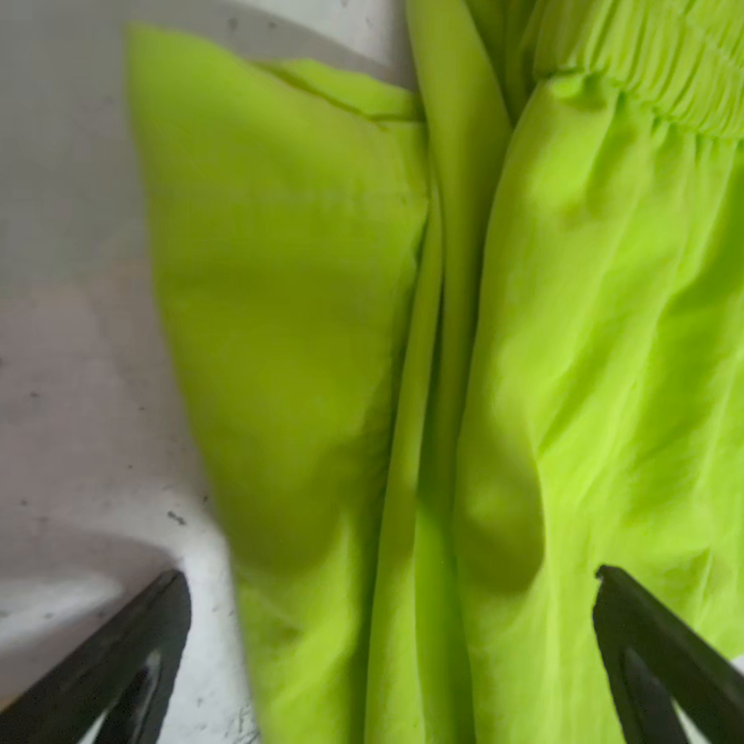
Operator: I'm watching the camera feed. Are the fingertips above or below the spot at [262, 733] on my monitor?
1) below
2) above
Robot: 2) above
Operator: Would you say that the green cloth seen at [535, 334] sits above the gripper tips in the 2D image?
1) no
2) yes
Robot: 2) yes
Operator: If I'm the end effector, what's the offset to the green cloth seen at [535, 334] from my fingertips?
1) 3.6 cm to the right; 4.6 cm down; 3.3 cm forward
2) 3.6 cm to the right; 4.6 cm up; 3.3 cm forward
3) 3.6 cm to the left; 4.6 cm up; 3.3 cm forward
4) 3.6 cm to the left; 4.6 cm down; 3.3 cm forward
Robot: 2) 3.6 cm to the right; 4.6 cm up; 3.3 cm forward
